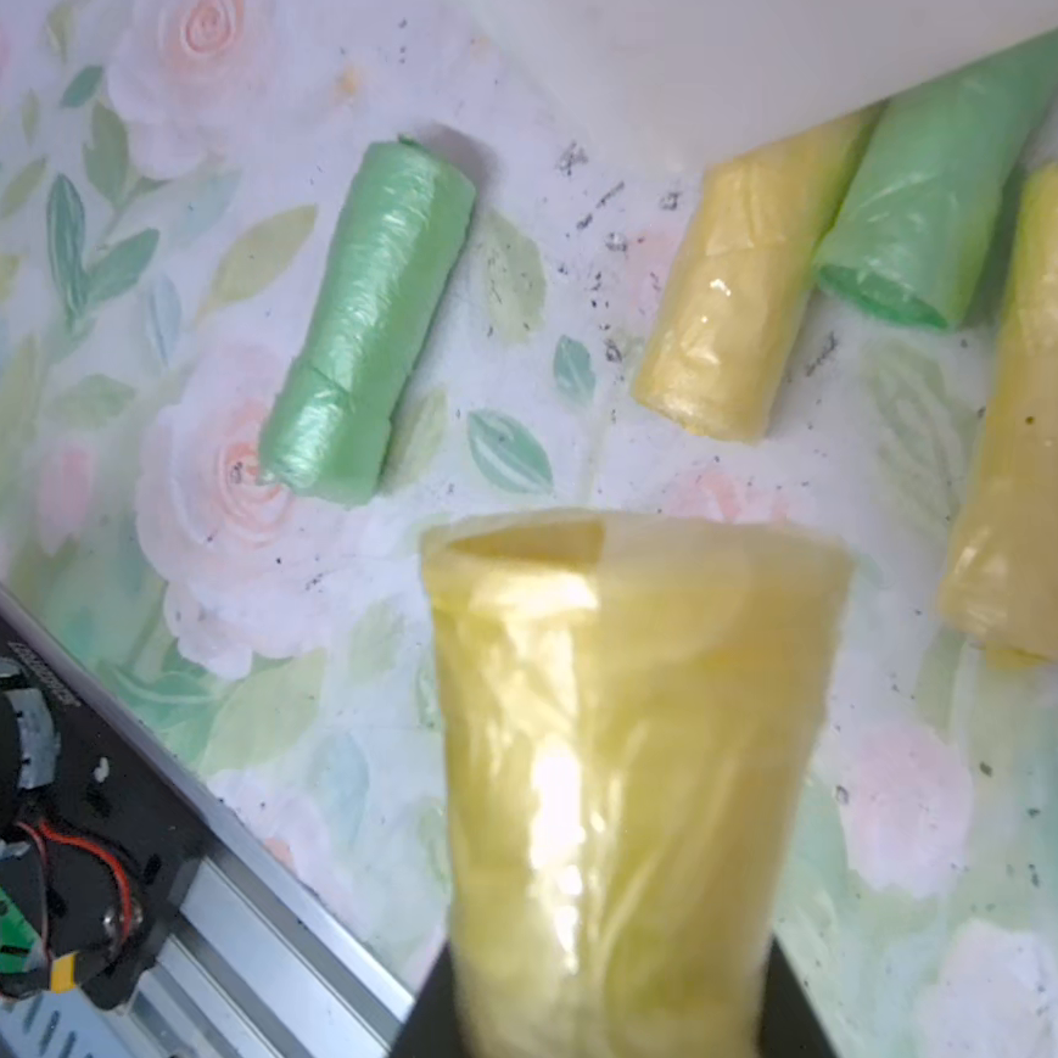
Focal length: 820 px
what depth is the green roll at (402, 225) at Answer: 25 cm
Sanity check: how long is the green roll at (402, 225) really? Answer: 10 cm
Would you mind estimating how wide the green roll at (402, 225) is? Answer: 3 cm
